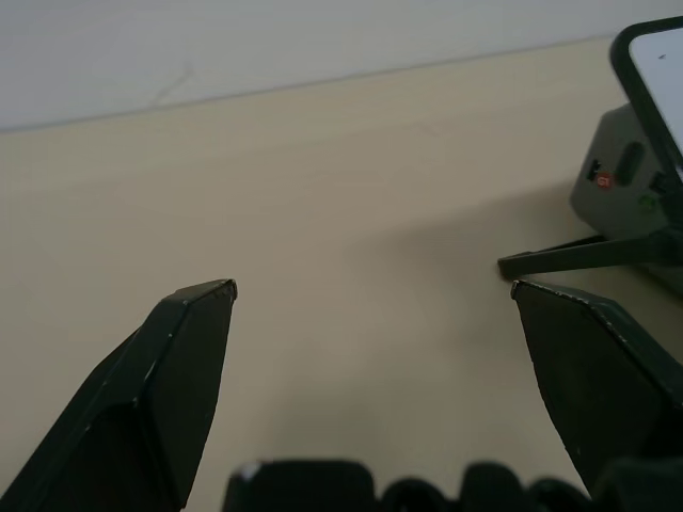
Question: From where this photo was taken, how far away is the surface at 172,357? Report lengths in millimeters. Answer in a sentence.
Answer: The range from the camera to the surface at 172,357 is 66 mm.

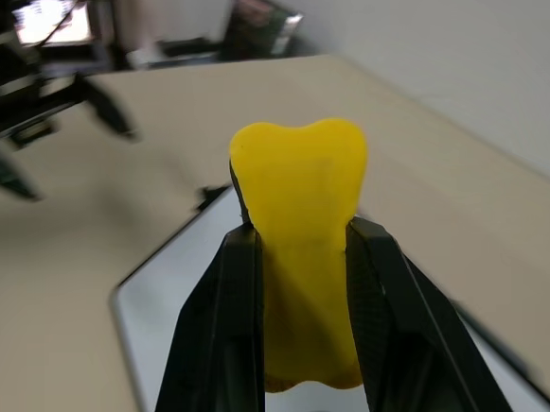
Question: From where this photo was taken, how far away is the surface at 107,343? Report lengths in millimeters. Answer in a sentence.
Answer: The range from the camera to the surface at 107,343 is 275 mm.

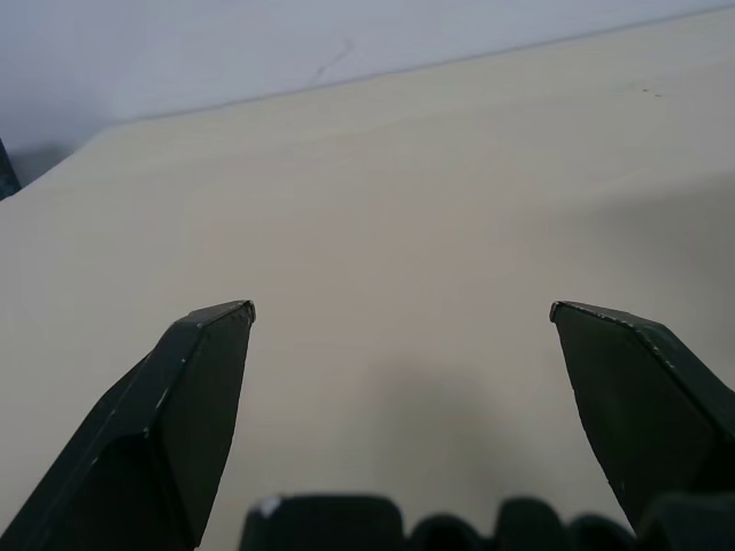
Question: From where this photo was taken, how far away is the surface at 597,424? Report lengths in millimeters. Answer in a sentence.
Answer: The range from the camera to the surface at 597,424 is 83 mm.

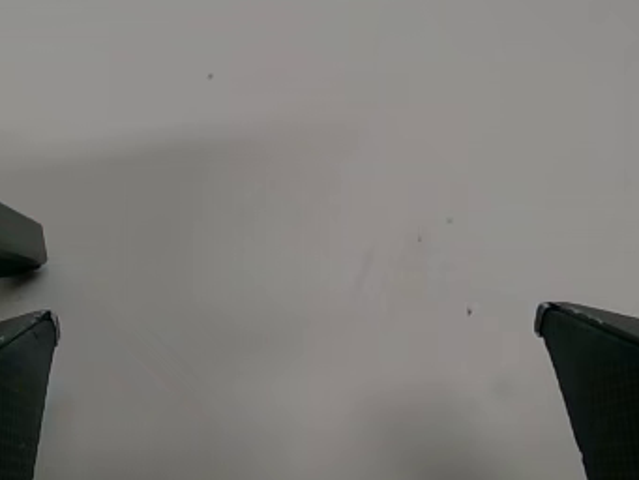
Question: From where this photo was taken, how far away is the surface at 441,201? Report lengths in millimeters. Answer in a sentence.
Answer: The range from the camera to the surface at 441,201 is 199 mm.

